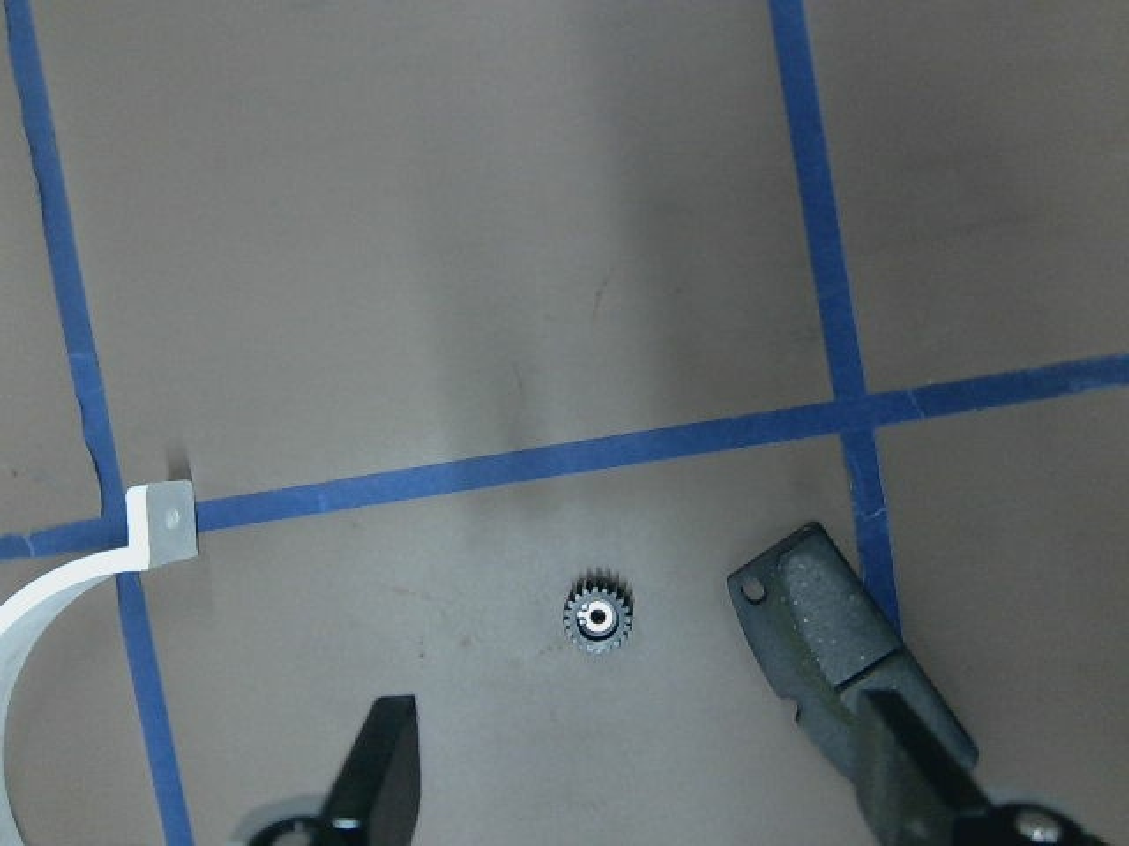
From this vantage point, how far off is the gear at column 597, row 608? 25.6 cm
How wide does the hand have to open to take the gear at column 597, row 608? 2.1 cm
